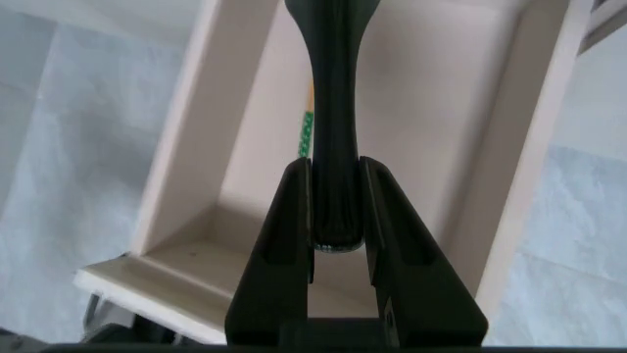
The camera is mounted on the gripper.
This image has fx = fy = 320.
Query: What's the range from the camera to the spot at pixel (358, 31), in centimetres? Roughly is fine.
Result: roughly 15 cm
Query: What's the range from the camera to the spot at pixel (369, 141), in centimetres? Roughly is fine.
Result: roughly 44 cm
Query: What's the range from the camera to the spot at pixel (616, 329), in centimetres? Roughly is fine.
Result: roughly 67 cm
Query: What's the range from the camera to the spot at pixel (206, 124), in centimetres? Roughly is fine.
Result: roughly 38 cm
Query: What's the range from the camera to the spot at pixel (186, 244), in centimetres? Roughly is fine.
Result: roughly 42 cm
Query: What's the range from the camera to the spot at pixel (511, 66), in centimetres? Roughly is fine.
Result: roughly 38 cm
